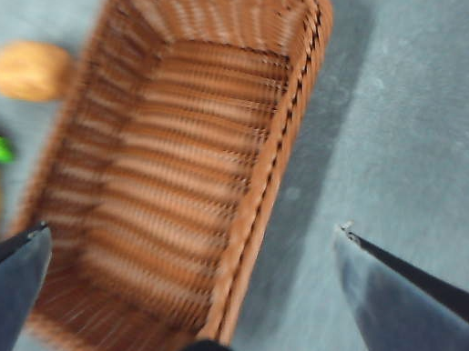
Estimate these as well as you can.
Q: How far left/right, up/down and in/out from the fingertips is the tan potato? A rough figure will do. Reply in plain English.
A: In the tool frame, the tan potato is offset from the fingertips by 16 centimeters to the left, 1 centimeter up and 27 centimeters forward.
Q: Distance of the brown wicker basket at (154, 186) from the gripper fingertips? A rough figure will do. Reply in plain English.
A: From the end effector fingertips to the brown wicker basket it is 22 centimeters.
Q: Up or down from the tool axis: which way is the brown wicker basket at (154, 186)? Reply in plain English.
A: In the gripper frame, the vertical direction toward the brown wicker basket at (154, 186) is down.
